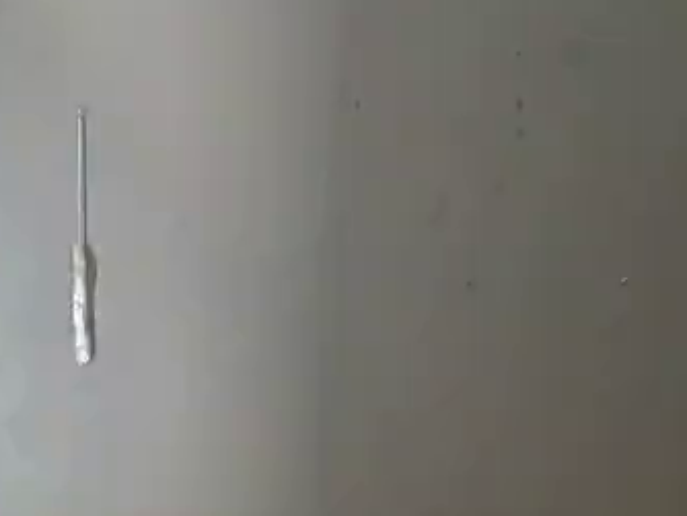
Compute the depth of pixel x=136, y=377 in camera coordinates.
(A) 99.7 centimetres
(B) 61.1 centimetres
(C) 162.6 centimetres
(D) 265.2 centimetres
(B)

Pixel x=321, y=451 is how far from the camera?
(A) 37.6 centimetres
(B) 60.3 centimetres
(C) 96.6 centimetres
(B)

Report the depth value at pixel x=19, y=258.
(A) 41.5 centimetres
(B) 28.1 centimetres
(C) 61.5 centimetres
(C)

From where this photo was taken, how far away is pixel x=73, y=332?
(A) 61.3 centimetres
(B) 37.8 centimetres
(A)

